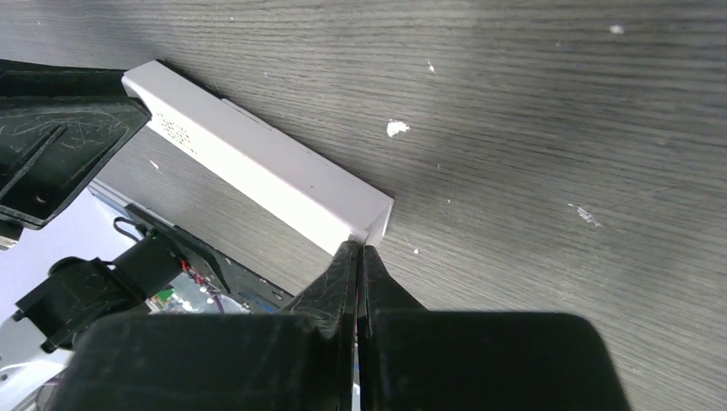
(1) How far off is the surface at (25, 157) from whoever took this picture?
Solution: About 6.7 in.
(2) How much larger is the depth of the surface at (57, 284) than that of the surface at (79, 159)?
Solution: About 7.6 in.
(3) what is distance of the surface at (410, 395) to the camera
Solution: About 1.2 in.
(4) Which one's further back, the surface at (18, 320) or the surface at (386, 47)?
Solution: The surface at (18, 320).
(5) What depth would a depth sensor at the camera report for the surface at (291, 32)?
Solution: About 5.1 in.
